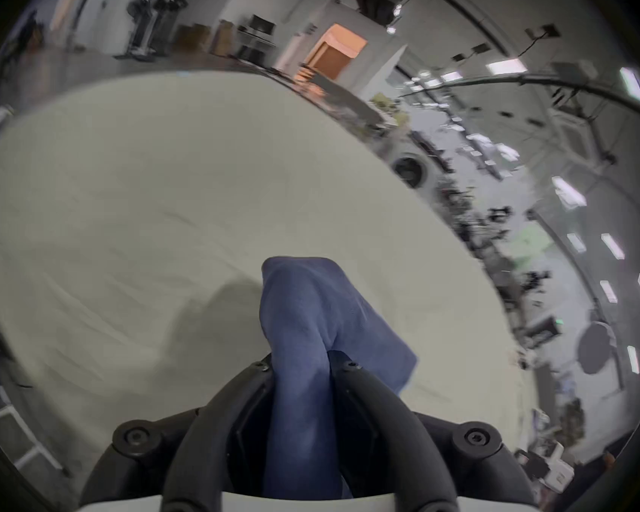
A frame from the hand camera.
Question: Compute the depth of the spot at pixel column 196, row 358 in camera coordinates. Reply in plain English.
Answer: Measured from the camera, the spot at pixel column 196, row 358 is 14.0 centimeters away.

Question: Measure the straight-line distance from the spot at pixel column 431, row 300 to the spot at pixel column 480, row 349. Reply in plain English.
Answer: Taking depth into account, the spot at pixel column 431, row 300 and the spot at pixel column 480, row 349 are 27.9 centimeters apart.

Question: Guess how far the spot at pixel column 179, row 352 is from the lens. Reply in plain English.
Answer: The distance between the lens and the spot at pixel column 179, row 352 is 13.4 centimeters.

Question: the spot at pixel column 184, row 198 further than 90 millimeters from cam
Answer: yes

